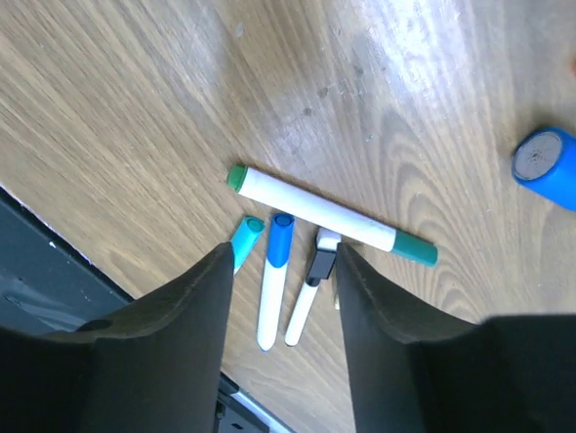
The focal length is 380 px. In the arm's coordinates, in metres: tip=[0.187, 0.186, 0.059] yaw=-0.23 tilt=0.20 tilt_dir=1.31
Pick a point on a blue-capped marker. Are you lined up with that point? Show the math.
Blue-capped marker: pixel (282, 223)
Going straight down, the gripper lands at: (285, 186)
Gap right in the image ≈ -0.003 m
Gap up in the image ≈ -0.024 m
Image right, in the arm's axes = (cos(yaw), sin(yaw)) = (cos(-0.23), sin(-0.23)) = (0.974, -0.228)
Image up, in the arm's axes = (-sin(yaw), cos(yaw)) = (0.228, 0.974)
Move = gap right × image right + gap up × image up = -0.003 × (0.974, -0.228) + (-0.024) × (0.228, 0.974) = (-0.008, -0.023) m
New position = tip + move = (0.187, 0.186) + (-0.008, -0.023) = (0.179, 0.163) m
Length of the move = √((-0.008)² + (-0.023)²) = 0.024 m
Lined up (within 0.02 m)? 0.024 ≥ 0.02, so no
